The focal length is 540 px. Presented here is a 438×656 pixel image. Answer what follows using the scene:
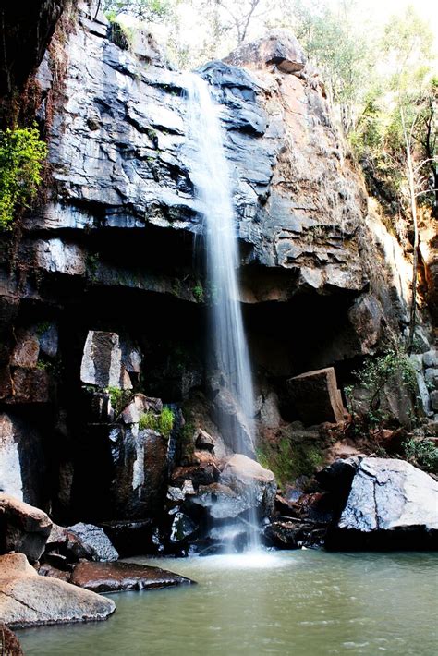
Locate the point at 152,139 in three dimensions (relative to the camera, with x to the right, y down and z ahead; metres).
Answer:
(-1.57, -4.43, 12.68)

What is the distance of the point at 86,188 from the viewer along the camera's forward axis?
38.0ft

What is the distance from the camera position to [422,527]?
943cm

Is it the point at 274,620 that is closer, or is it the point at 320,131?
the point at 274,620

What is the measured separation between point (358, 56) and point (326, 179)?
9134 millimetres

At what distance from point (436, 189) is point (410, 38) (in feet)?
21.3

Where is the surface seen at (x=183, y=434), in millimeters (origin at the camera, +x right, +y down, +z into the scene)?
(-852, 2557, 12969)

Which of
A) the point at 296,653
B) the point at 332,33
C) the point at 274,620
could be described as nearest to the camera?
the point at 296,653

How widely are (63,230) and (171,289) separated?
9.88ft

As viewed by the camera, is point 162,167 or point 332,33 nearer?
point 162,167

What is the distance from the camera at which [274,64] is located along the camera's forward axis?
17.1 metres

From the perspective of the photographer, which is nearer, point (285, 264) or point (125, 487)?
point (125, 487)

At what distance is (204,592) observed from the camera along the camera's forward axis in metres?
6.91

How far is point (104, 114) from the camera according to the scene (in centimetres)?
1240

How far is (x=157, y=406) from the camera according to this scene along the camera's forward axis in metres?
11.7

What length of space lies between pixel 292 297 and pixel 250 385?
9.55 feet

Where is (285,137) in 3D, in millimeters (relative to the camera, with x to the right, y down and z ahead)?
(1964, -5593, 15867)

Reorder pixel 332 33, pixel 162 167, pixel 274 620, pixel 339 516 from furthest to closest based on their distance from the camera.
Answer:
pixel 332 33 → pixel 162 167 → pixel 339 516 → pixel 274 620

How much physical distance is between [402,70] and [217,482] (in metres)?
16.6

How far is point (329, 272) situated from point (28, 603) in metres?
11.3

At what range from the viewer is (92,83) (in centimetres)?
1251

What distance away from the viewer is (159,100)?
524 inches

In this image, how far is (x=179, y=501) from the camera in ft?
34.3
